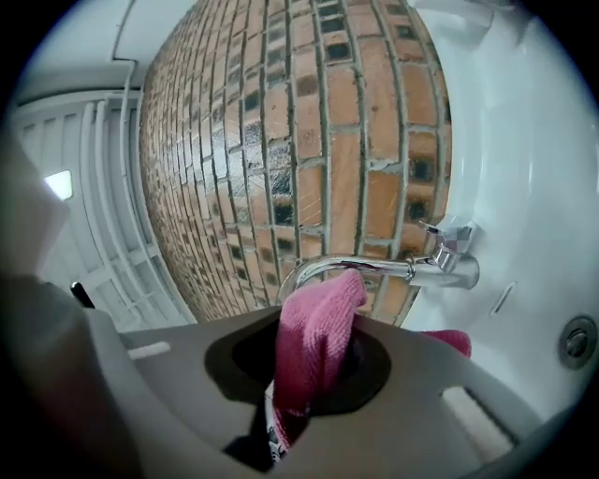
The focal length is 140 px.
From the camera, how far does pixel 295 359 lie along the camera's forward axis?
75mm

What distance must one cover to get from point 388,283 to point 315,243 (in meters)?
0.161

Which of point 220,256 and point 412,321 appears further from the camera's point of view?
point 220,256

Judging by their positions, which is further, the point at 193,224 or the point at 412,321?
the point at 193,224

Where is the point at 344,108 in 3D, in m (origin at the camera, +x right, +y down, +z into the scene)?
(0.066, -0.198, 0.167)

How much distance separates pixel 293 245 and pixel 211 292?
586mm

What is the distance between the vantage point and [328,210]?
0.241 meters

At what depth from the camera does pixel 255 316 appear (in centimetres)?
8.1

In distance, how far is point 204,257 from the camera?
50.3 centimetres

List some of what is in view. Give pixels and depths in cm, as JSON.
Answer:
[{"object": "faucet", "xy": [374, 268], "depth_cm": 16.4}]

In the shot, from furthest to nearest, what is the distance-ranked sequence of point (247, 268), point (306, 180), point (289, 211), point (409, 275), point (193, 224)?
point (193, 224)
point (247, 268)
point (289, 211)
point (306, 180)
point (409, 275)

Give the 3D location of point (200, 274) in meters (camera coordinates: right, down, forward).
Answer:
(-0.486, 0.178, 0.590)

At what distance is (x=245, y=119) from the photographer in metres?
0.233

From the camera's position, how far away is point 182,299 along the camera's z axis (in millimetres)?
1139

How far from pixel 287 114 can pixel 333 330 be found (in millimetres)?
303

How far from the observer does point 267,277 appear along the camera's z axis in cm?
37.3

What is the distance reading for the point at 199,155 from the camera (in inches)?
12.71

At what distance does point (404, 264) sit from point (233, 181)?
1.200ft
